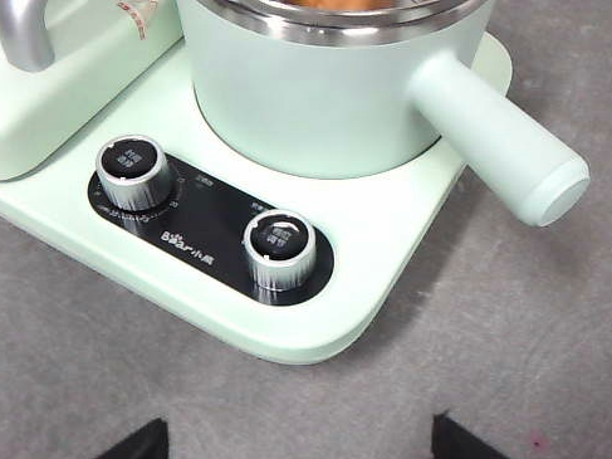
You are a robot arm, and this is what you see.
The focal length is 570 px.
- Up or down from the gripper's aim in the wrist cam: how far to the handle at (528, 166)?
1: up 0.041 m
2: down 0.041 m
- 1: up 0.041 m
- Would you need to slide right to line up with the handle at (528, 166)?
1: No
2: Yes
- 2: Yes
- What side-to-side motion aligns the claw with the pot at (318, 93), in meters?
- Right 0.008 m.
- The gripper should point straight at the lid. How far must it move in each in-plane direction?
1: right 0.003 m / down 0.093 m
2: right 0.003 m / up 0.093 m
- 2: right 0.003 m / up 0.093 m
